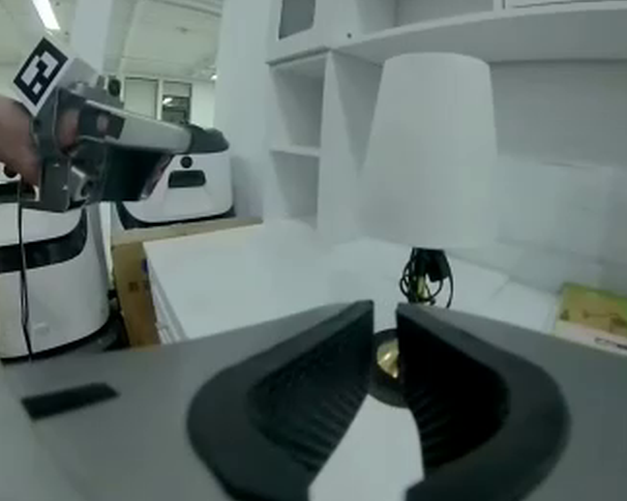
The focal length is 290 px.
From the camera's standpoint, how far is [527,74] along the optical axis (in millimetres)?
438

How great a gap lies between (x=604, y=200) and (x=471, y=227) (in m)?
0.472

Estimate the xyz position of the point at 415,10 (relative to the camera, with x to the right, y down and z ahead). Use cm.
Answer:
(24.7, -65.0, 58.7)

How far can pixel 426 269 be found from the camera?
0.318 meters

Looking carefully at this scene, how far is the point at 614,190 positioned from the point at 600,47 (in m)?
0.292

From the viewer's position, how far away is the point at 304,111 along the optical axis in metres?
0.878

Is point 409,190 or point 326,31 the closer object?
point 409,190

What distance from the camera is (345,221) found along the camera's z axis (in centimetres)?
77.3

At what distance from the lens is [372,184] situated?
0.873ft

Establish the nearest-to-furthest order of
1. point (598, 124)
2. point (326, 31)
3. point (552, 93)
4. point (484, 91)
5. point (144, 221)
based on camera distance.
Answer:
point (484, 91)
point (598, 124)
point (552, 93)
point (326, 31)
point (144, 221)

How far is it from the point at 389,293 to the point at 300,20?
711 millimetres

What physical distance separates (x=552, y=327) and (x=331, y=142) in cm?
59.0

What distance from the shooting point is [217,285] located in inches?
23.60

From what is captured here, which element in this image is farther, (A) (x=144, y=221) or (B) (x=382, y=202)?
(A) (x=144, y=221)

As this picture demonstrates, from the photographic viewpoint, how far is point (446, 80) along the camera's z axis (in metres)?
0.198

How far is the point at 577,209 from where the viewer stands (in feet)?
1.473

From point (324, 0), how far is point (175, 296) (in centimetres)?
70.7

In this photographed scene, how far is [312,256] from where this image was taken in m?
0.727

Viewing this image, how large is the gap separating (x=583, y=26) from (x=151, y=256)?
0.970 metres

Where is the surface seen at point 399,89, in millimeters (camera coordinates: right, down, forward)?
(72, -141, 224)

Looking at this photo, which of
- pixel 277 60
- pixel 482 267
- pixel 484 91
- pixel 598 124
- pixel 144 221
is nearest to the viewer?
pixel 484 91

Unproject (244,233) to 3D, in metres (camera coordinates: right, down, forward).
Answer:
(-0.194, -0.045, 0.863)
